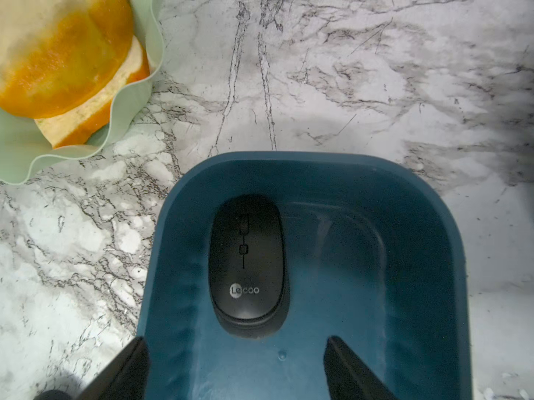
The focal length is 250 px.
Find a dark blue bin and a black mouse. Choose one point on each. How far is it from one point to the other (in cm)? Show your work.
Dark blue bin: pixel (376, 265), depth ≈ 18.2 cm
Black mouse: pixel (248, 284), depth ≈ 16.7 cm
Gap across the image ≈ 9.5 cm
Depth gap = 18.2 − 16.7 = 1.5 cm
Distance = √(gap across the image² + depth gap²) = √(9.5² + 1.5²) = 9.6 cm
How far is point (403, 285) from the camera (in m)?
0.164
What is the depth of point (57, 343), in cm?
22.9
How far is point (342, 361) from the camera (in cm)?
8.1
